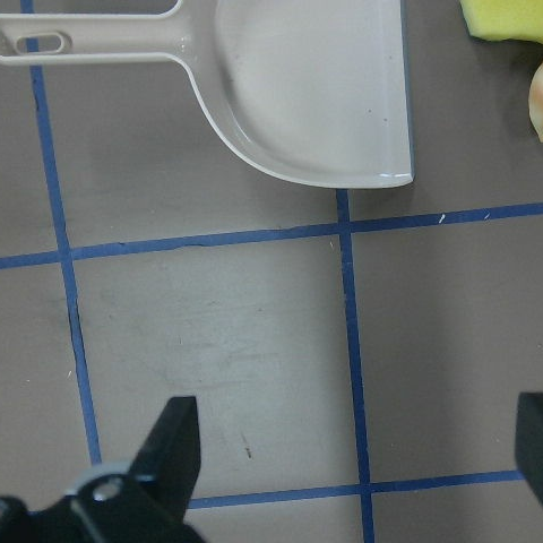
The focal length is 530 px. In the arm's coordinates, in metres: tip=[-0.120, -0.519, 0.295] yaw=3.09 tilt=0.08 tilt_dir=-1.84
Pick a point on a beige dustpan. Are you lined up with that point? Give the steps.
Beige dustpan: at (310, 91)
Spot straight below the gripper: (335, 271)
Gap right in the image ≈ -0.019 m
Gap up in the image ≈ 0.147 m
Image right, in the arm's axes = (cos(yaw), sin(yaw)) = (cos(3.09), sin(3.09)) = (-0.999, 0.052)
Image up, in the arm's axes = (-sin(yaw), cos(yaw)) = (-0.052, -0.999)
Move = gap right · image right + gap up · image up = -0.019 · (-0.999, 0.052) + 0.147 · (-0.052, -0.999) = (0.011, -0.148) m
New position = tip + move = (-0.120, -0.519) + (0.011, -0.148) = (-0.109, -0.667) m
Length of the move = √(0.011² + (-0.148)²) = 0.148 m
Lined up (within 0.02 m)? 0.148 ≥ 0.02, so no
